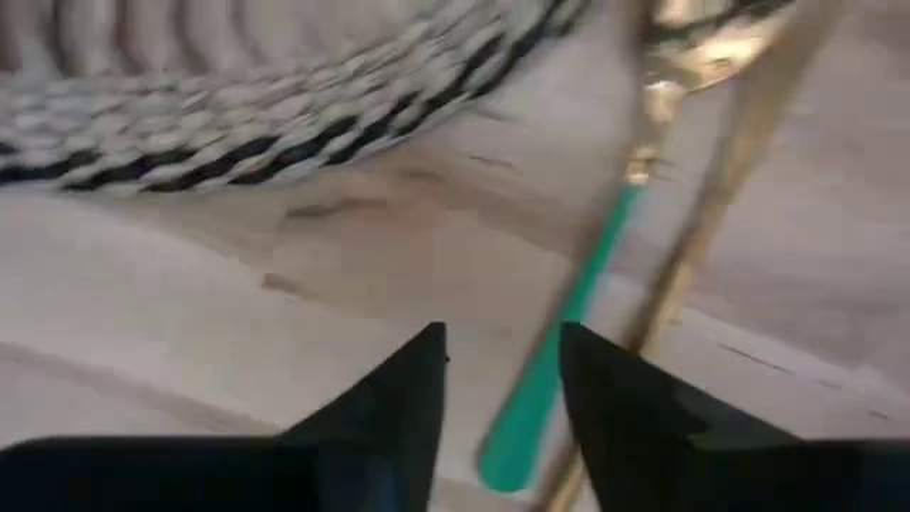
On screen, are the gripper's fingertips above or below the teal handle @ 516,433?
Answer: above
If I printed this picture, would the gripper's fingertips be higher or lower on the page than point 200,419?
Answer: higher
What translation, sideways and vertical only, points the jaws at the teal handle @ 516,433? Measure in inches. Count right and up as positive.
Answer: (+0, -2)
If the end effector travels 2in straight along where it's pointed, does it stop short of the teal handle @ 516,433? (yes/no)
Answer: no
